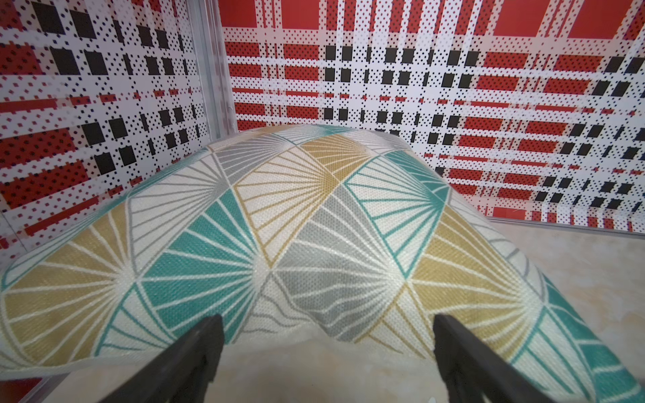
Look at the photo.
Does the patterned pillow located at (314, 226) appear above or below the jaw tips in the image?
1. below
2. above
2
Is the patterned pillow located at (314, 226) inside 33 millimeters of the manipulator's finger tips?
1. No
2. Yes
1
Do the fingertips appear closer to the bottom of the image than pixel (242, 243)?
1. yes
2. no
1
